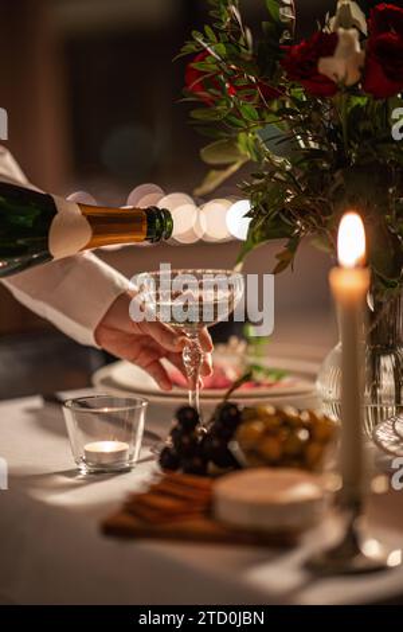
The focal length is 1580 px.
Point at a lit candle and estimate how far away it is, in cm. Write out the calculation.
Pixel: (352, 350)
Endpoints: (349, 213), (352, 500)
Size in the image = sqrt((352 - 349)**2 + (500 - 213)**2) = 287 px
True size ~ 20.6 cm
Distance from the camera = focal length * true size / size in the image = 1580 * 20.6 / 287 = 113.4 cm
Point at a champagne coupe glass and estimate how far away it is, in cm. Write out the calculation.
Pixel: (191, 308)
Endpoints: (187, 269), (198, 412)
Size in the image = sqrt((198 - 187)**2 + (412 - 269)**2) = 143 px
True size ~ 13.8 cm
Distance from the camera = focal length * true size / size in the image = 1580 * 13.8 / 143 = 152.5 cm
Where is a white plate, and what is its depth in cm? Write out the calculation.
Pixel: (149, 387)
Endpoints: (93, 382), (313, 382)
Size in the image = 313 - 93 = 220 px
True size ~ 25.5 cm
Distance from the camera = focal length * true size / size in the image = 1580 * 25.5 / 220 = 183.1 cm
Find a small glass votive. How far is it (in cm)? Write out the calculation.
Pixel: (105, 432)
Endpoints: (75, 460), (141, 398)
Size in the image = sqrt((141 - 75)**2 + (460 - 398)**2) = 91 px
True size ~ 8.3 cm
Distance from the camera = focal length * true size / size in the image = 1580 * 8.3 / 91 = 144.1 cm
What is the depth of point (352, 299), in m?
1.131
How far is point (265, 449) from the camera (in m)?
1.242
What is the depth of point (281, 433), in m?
1.246
